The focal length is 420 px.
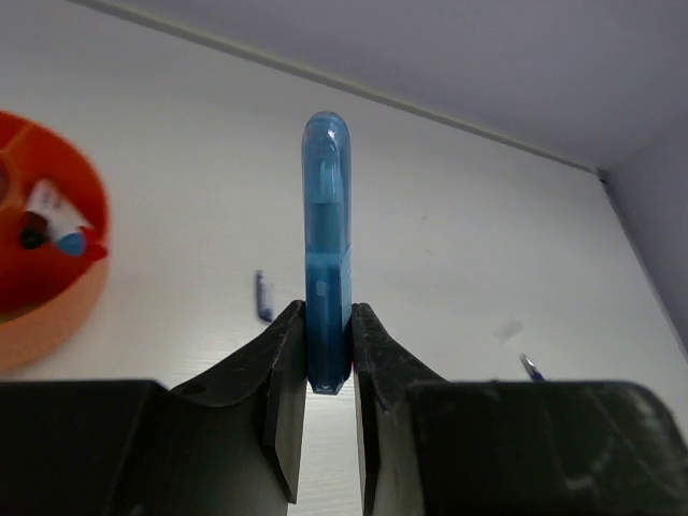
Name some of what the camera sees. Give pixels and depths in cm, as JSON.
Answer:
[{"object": "blue marker", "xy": [326, 194], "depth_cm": 11.6}, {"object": "orange cup", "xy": [48, 317], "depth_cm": 22.6}]

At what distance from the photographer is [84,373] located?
0.29 metres

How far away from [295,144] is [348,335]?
412mm

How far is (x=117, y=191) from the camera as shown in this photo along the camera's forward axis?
361 millimetres

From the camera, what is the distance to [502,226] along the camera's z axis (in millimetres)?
586

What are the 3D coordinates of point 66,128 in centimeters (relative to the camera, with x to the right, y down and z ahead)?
(-24.8, -12.0, 36.8)

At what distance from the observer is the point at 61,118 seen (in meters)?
0.37

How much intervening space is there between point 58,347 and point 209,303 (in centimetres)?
10.8

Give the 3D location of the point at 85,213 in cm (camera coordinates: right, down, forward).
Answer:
(-16.8, -3.3, 26.8)

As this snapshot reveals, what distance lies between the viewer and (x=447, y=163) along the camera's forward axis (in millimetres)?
600

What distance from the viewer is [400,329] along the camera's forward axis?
1.389ft

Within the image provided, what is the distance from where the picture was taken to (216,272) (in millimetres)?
366

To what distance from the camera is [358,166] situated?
0.52 meters

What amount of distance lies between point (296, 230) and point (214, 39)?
0.30 meters

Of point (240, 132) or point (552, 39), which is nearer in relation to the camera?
point (240, 132)

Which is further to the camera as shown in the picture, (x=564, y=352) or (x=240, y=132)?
(x=564, y=352)

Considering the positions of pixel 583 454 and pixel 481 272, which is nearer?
pixel 583 454

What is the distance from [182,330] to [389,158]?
34.4 cm
